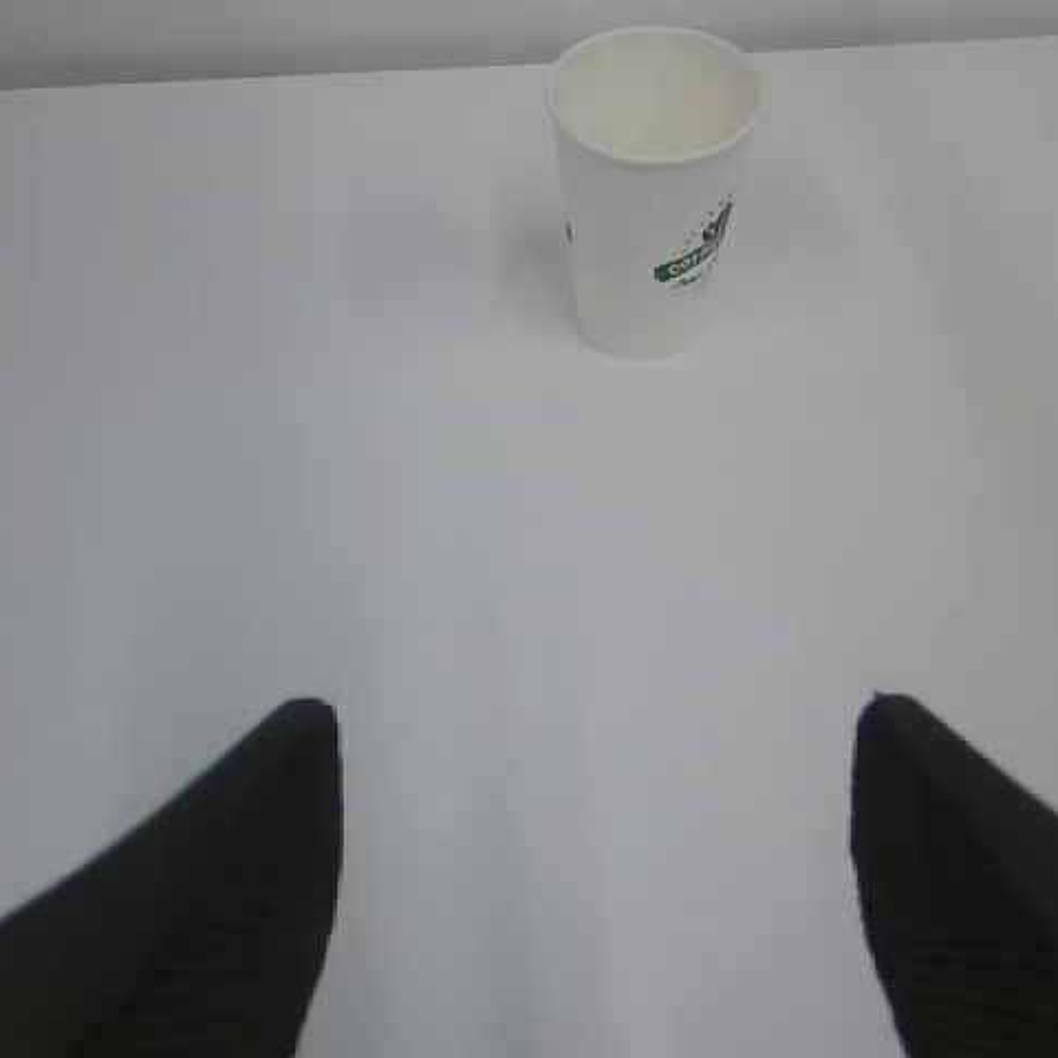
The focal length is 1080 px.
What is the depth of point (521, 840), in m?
0.35
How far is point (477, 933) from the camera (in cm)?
33.2
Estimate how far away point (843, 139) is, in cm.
58.9
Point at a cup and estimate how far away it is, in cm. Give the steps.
Location: (655, 188)
Opposite edges: (563, 192), (737, 192)
Size in pixels = 737 − 563 = 174 px
Physical size ≈ 6.8 cm
Distance = focal length × physical size ÷ size in pixels = 1080 × 6.8 ÷ 174 = 42.2 cm
